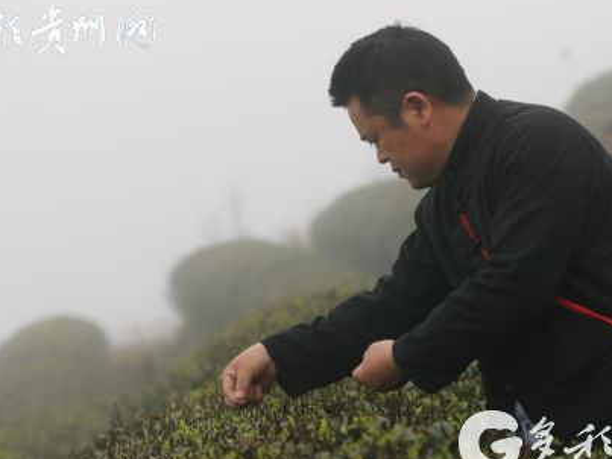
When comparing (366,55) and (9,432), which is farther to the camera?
(9,432)

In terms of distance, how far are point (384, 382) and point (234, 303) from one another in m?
15.3

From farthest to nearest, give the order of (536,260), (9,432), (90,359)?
(90,359), (9,432), (536,260)

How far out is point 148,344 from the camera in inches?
840

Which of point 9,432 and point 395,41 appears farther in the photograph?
point 9,432

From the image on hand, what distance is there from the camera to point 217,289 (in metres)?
19.1

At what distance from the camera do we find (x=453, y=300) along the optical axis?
2.97 metres

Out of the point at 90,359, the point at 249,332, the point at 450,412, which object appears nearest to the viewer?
the point at 450,412

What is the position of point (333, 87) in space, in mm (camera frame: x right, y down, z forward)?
(105, -545, 3342)

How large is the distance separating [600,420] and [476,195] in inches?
36.3

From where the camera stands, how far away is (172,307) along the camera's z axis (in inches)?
894

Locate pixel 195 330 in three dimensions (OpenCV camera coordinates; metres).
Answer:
(-2.53, 2.31, 19.84)

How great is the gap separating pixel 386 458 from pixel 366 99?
137cm

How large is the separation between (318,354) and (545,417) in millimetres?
1015

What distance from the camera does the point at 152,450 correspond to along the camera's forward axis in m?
3.55

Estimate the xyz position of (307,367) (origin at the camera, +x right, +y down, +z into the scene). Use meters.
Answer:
(0.01, 0.59, 3.75)

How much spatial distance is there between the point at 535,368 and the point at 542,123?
0.90m

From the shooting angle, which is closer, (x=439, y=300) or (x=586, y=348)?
(x=586, y=348)

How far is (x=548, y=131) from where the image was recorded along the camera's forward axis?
9.96 feet

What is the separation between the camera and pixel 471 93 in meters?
3.37

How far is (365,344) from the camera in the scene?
3.80 m

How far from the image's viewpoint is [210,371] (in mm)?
7517

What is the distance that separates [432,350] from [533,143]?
796mm
